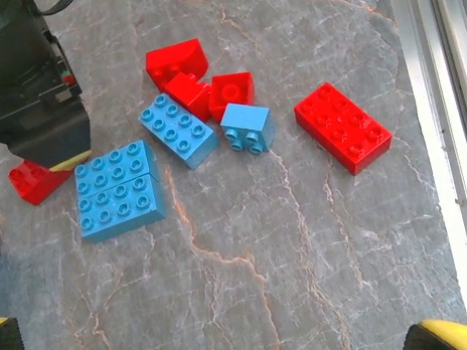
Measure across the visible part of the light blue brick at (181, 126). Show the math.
Real span: about 3.0 cm
Edge pixels: (165, 144), (192, 115)
Apparent span = sqrt((192 - 165)^2 + (144 - 115)^2) = 40 px
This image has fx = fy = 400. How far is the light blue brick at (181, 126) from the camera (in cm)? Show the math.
Distance from the camera = focal length * real span / apparent span = 400 * 3.0 / 40 = 30.0 cm
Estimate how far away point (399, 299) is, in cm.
23.8
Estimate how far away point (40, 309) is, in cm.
30.9
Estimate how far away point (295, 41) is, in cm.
33.4
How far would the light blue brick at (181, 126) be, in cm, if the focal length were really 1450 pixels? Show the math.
Distance from the camera = focal length * real span / apparent span = 1450 * 3.0 / 40 = 108.8 cm
